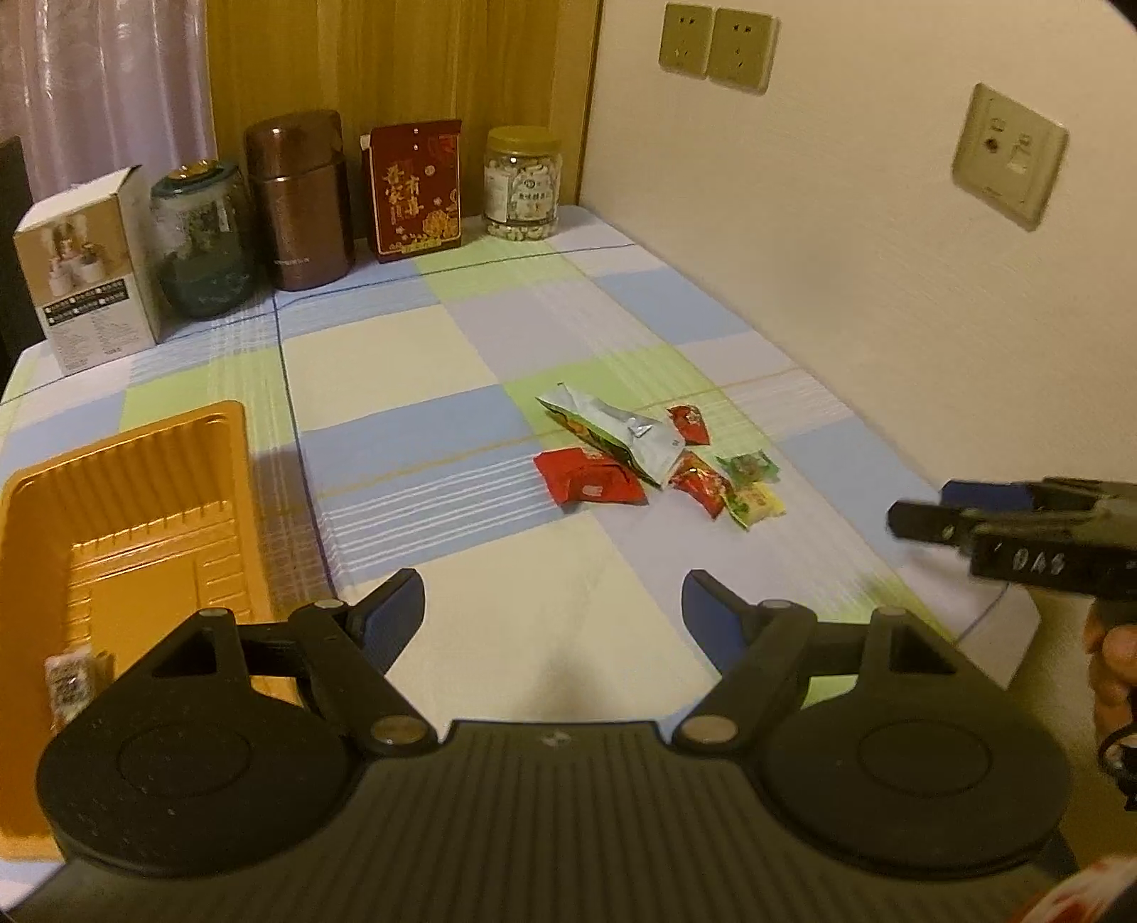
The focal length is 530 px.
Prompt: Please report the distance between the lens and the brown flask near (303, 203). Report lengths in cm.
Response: About 47.9 cm

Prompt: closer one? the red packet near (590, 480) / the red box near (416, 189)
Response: The red packet

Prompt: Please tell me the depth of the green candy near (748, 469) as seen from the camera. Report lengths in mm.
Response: About 372 mm

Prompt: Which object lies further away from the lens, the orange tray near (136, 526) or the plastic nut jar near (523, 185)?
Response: The plastic nut jar

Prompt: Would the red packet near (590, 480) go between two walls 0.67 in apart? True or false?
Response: False

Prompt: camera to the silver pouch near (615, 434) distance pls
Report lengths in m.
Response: About 0.377 m

